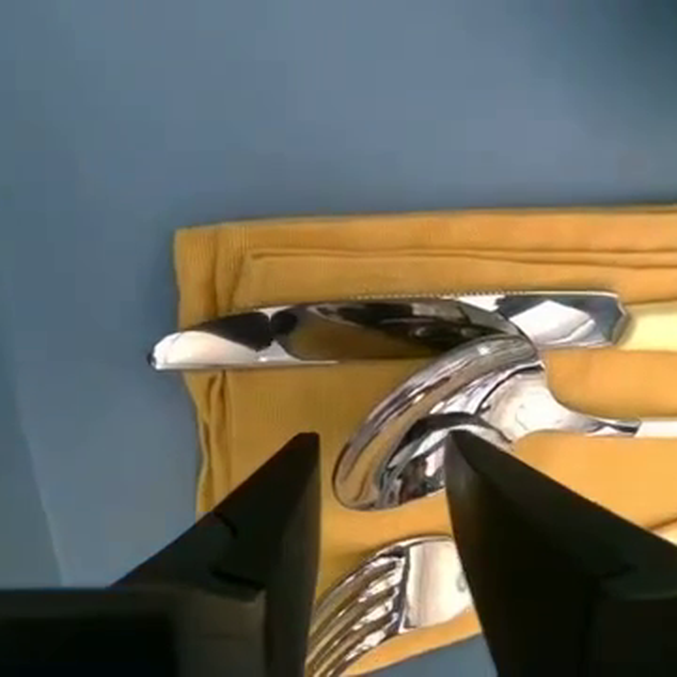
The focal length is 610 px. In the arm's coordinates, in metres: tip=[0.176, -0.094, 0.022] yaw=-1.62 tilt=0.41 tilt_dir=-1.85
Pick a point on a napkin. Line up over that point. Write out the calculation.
Napkin: at (281, 266)
Going straight down, the gripper lands at: (363, 436)
Error right in the picture ≈ -0.015 m
Error up in the picture ≈ 0.034 m
Picture right, in the arm's axes = (cos(yaw), sin(yaw)) = (cos(-1.62), sin(-1.62)) = (-0.049, -0.999)
Picture up, in the arm's axes = (-sin(yaw), cos(yaw)) = (0.999, -0.049)
Move = error right * picture right + error up * picture up = -0.015 * (-0.049, -0.999) + 0.034 * (0.999, -0.049) = (0.035, 0.013) m
Goal = tip + move = (0.176, -0.094) + (0.035, 0.013) = (0.211, -0.081) m
Length of the move = sqrt(0.035^2 + 0.013^2) = 0.037 m
Lined up before moving (within 0.02 m)? 0.037 >= 0.02, so no
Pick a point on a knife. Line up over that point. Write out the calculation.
Knife: at (467, 326)
Going straight down, the gripper lands at: (363, 436)
Error right in the picture ≈ 0.021 m
Error up in the picture ≈ 0.019 m
Picture right, in the arm's axes = (cos(yaw), sin(yaw)) = (cos(-1.62), sin(-1.62)) = (-0.049, -0.999)
Picture up, in the arm's axes = (-sin(yaw), cos(yaw)) = (0.999, -0.049)
Move = error right * picture right + error up * picture up = 0.021 * (-0.049, -0.999) + 0.019 * (0.999, -0.049) = (0.018, -0.022) m
Goal = tip + move = (0.176, -0.094) + (0.018, -0.022) = (0.194, -0.116) m
Length of the move = sqrt(0.018^2 + (-0.022)^2) = 0.028 m
Lined up before moving (within 0.02 m)? 0.028 >= 0.02, so no
